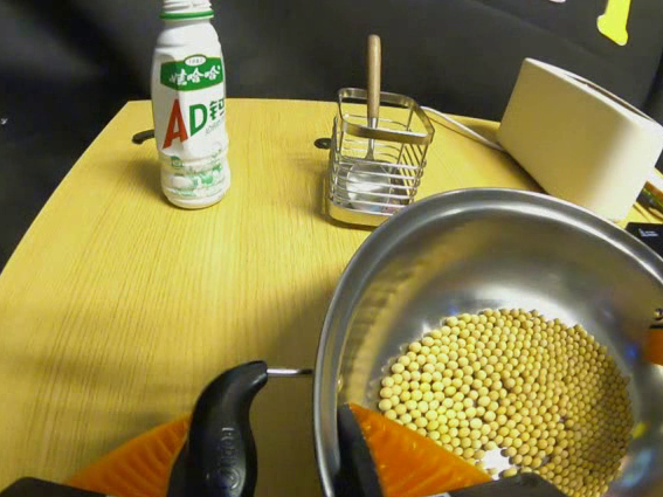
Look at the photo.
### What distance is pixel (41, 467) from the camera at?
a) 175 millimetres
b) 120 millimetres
b

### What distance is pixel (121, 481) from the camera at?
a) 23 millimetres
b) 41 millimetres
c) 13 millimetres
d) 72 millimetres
d

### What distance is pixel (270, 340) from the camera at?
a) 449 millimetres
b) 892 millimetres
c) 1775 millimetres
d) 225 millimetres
d

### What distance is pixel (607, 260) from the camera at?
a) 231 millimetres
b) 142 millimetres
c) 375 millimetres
a

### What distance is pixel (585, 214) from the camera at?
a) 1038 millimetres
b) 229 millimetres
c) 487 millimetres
b

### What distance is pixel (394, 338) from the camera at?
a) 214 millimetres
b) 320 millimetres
a

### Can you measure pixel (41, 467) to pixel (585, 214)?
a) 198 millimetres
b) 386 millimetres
b

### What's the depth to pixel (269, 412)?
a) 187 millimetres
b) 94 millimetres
a

